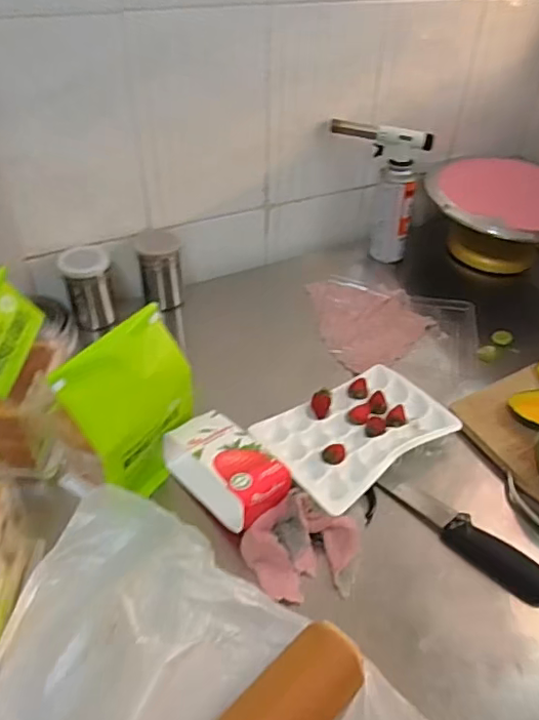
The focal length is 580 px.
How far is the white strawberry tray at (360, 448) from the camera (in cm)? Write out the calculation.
Opposite edges: (295, 484), (425, 391)
Actual span ~ 20.0 cm
Apparent span = sqrt((425 - 295)**2 + (484 - 391)**2) = 160 px
Distance = focal length * actual span / apparent span = 580 * 20.0 / 160 = 72.5 cm
